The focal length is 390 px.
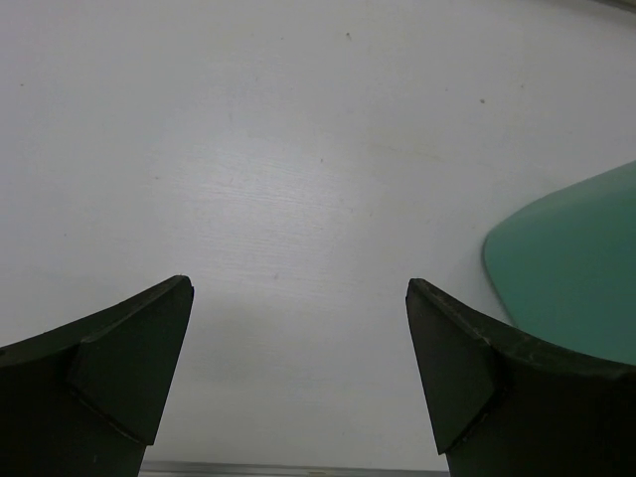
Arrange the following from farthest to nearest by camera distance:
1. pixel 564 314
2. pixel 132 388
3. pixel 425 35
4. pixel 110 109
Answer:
pixel 425 35
pixel 110 109
pixel 564 314
pixel 132 388

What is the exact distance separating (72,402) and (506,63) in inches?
25.24

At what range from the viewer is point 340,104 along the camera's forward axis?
1.597ft

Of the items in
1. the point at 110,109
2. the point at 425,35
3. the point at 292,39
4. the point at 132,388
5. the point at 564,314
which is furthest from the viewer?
the point at 425,35

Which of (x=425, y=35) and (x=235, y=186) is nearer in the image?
(x=235, y=186)

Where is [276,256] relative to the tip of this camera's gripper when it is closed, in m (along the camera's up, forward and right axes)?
(0.000, 0.297, -0.033)

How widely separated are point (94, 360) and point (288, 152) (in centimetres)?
40.2

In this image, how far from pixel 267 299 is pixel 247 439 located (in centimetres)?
15.0

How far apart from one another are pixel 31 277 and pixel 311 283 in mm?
291

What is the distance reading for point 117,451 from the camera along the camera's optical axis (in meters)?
0.098

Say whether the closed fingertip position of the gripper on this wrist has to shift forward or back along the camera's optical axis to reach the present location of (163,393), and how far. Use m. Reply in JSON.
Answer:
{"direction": "back", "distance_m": 0.026}

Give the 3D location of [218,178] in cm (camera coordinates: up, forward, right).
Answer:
(7.3, 44.4, -10.5)

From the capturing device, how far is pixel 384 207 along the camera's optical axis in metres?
0.481

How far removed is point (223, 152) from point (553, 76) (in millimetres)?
490

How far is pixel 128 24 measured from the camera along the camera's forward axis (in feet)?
1.457

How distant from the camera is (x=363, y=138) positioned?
19.19 inches

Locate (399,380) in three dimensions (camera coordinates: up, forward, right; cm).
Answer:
(-16.2, 45.7, 10.5)

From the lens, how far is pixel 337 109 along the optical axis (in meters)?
0.485

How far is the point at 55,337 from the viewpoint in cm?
8.8

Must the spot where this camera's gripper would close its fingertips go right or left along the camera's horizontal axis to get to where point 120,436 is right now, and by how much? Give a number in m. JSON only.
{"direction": "left", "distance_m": 0.043}

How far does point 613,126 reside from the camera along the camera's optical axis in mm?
574

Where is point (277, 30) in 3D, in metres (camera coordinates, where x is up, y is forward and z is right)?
(0.264, 0.482, -0.041)

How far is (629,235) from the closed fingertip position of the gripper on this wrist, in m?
0.302

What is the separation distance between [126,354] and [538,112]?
2.033 feet

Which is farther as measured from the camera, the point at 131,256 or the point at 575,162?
the point at 575,162

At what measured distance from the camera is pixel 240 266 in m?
0.437
